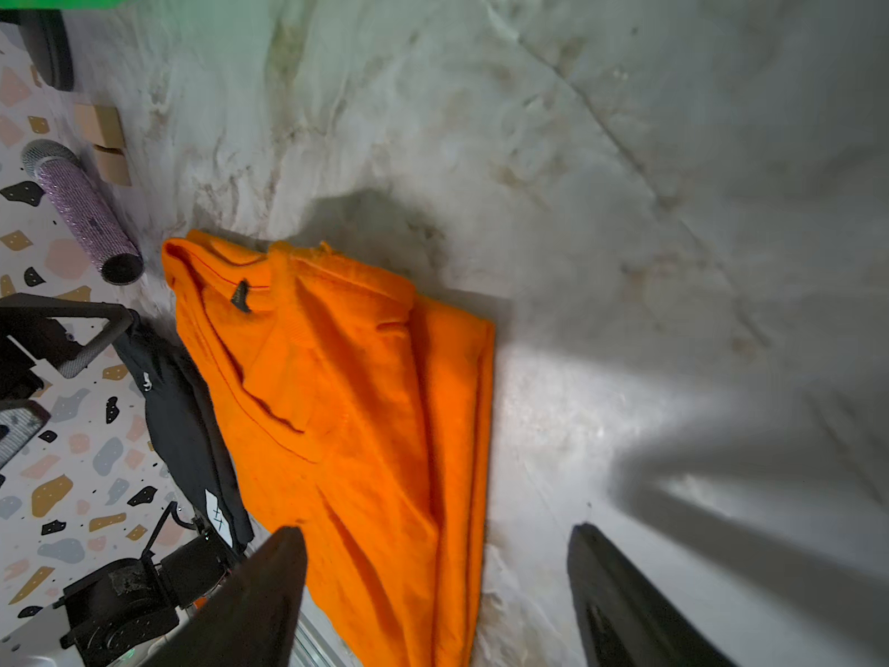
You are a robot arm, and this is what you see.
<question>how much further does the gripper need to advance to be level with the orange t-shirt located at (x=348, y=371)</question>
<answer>1.6 in more.</answer>
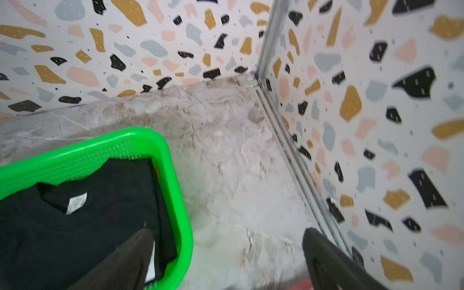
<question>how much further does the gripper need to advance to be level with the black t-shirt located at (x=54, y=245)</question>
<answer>4.1 in more.</answer>
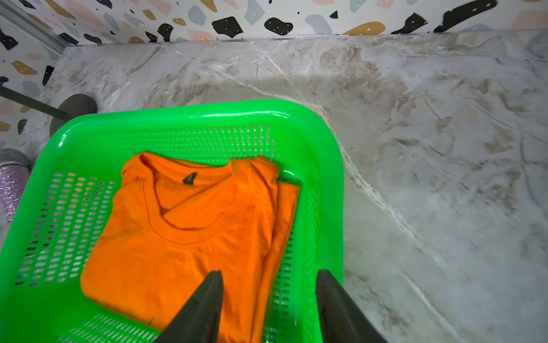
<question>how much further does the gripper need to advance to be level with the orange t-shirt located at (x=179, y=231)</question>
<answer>4.4 in more.</answer>
